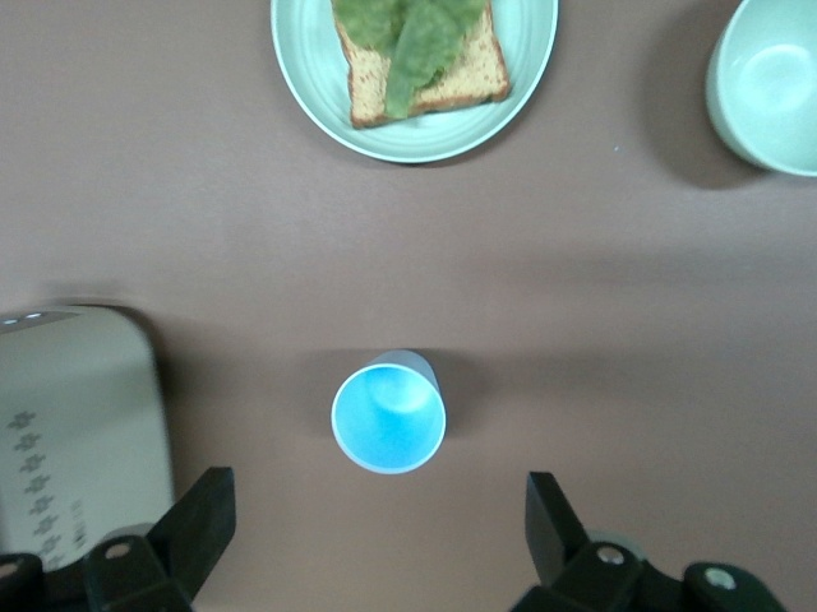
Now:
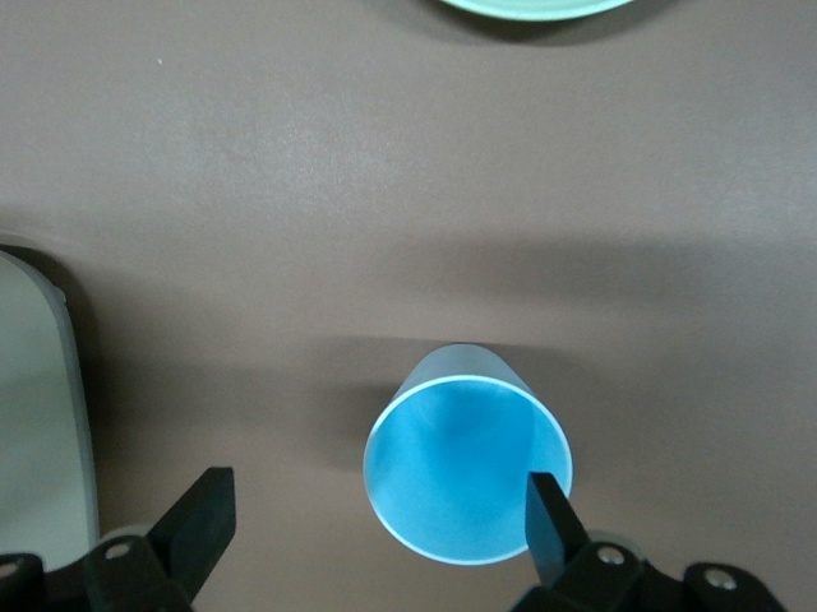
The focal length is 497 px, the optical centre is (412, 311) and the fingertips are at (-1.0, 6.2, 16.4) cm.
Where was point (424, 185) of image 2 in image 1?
[367, 253]
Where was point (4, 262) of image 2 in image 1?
[107, 314]
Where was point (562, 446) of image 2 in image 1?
[443, 417]
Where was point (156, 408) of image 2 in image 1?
[208, 403]
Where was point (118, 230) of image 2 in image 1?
[179, 291]
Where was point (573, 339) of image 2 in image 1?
[466, 343]
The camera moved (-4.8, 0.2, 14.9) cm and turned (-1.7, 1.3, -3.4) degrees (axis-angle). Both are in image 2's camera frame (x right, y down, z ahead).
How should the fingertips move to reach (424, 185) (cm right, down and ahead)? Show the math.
Match in image 1: (367, 253)
Lens distortion: small
With the camera's turn undone = (367, 253) rotated by (1.7, -1.3, 3.4) degrees = (359, 235)
Shift in x = 359 − 424 = -65 px
Pixels from centre = 359 − 412 = -53 px
Depth = (focal length × move right − pixels from centre × move ahead) / shift = (497 × (-4.8) − (-53) × 14.9) / (-65) = (-2385.6 − (-789.7)) / (-65) = -1595.9 / (-65) = 24.6 cm
Right of the camera = (x − centre x) × depth / focal length = (424 − 412) × 24.6 / 497 = 0.6 cm
Down from the camera = (y − centre y) × depth / focal length = (185 − 311) × 24.6 / 497 = -6.2 cm
From the fingertips = (right, down, depth) − fingertips = (0.6, -6.2, 24.6) − (-1.0, 6.2, 16.4) = (1.6, -12.4, 8.2) cm
Would closing now pinch that exact spot? no
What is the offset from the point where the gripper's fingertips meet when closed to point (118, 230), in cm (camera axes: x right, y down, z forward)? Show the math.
Match in image 1: (179, 291)
Lens distortion: small
With the camera's turn undone = (179, 291) rotated by (1.7, -1.3, 3.4) degrees = (167, 262)
Shift in x = 167 − 118 = 49 px
Pixels from centre = 167 − 412 = -245 px
Depth = (focal length × move right − pixels from centre × move ahead) / shift = (497 × (-4.8) − (-245) × 14.9) / 49 = (-2385.6 − (-3650.5)) / 49 = 1264.9 / 49 = 25.8 cm
Right of the camera ≈ -15.5 cm
Down from the camera ≈ -4.3 cm
From the fingertips = (right, down, depth) − fingertips = (-15.5, -4.3, 25.8) − (-1.0, 6.2, 16.4) = (-14.5, -10.5, 9.4) cm
Would closing now pinch that exact spot? no
